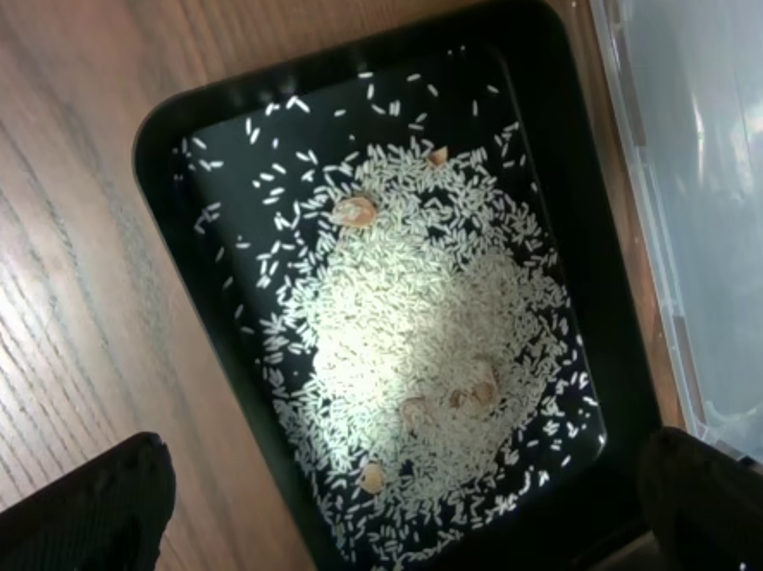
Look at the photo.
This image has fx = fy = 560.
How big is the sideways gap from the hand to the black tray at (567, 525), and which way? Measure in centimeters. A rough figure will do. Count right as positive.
10

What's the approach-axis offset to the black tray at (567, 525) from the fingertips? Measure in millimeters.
151

